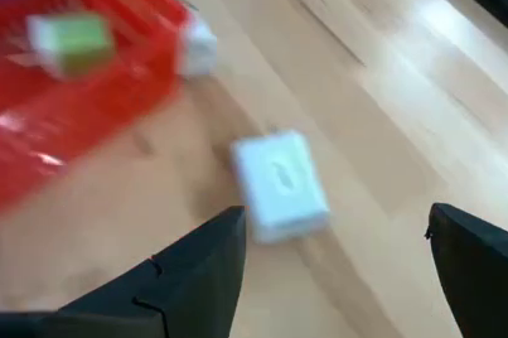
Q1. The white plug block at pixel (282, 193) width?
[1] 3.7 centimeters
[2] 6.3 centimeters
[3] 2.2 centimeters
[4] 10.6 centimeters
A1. 1

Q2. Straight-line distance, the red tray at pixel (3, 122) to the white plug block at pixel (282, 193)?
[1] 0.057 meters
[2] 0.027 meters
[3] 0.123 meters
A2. 3

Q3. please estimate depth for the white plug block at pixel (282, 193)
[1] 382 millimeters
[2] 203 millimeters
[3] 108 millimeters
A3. 2

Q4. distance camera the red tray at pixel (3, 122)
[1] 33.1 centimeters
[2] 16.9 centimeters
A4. 2

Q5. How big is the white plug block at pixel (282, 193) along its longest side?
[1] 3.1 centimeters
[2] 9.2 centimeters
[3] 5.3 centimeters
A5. 3

